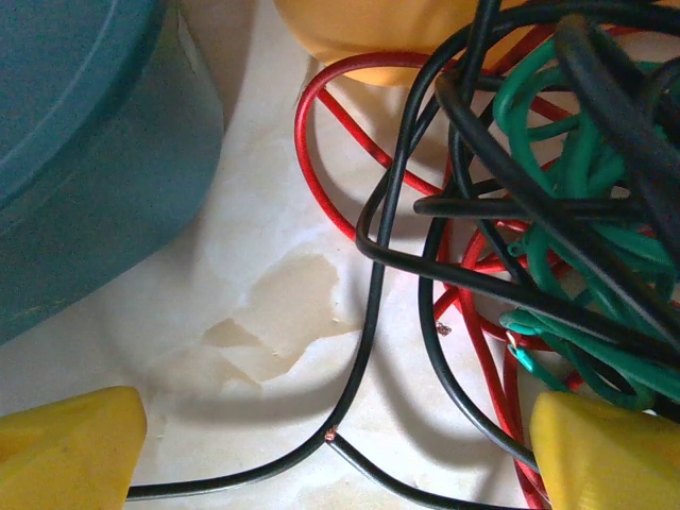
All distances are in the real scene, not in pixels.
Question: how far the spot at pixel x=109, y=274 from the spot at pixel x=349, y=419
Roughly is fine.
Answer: 3 inches

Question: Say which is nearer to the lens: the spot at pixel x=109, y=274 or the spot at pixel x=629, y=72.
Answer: The spot at pixel x=629, y=72

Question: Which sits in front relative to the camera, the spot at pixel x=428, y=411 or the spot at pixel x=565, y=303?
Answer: The spot at pixel x=565, y=303

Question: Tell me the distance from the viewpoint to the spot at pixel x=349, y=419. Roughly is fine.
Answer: 4 inches

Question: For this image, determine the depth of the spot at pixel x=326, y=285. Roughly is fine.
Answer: 4 inches

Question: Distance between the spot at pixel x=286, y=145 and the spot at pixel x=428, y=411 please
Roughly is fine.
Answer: 3 inches

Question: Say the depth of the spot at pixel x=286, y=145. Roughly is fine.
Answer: 5 inches

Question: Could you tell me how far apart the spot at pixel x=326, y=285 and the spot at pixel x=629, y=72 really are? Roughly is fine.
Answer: 3 inches

